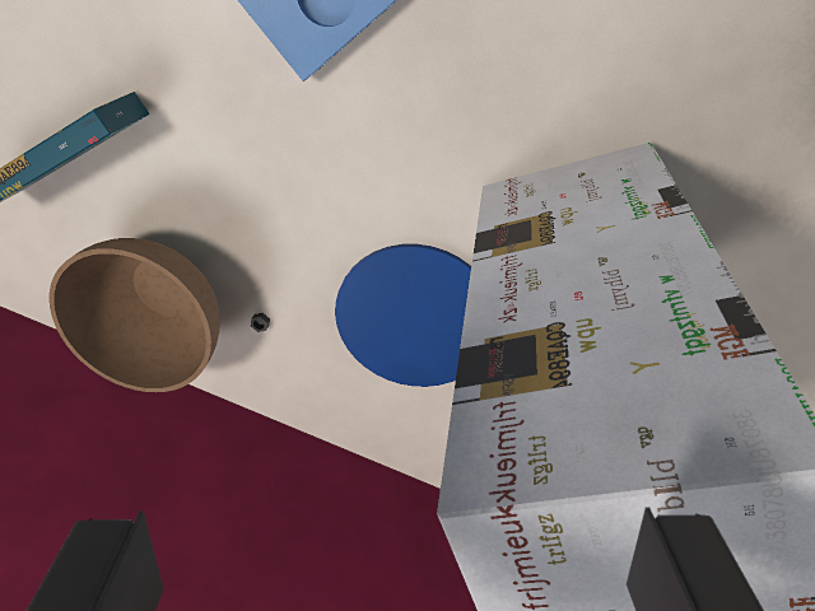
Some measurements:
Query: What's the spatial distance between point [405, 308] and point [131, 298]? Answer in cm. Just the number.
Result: 16.3
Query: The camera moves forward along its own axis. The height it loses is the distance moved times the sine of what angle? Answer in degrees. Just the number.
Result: 58
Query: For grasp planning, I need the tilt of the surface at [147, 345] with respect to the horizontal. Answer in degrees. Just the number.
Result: 53
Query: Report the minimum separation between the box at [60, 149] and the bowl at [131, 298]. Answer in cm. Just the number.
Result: 3.9
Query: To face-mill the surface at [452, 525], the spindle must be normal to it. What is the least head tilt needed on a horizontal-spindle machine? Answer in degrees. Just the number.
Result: 89
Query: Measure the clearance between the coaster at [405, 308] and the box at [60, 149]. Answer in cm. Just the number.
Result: 12.8
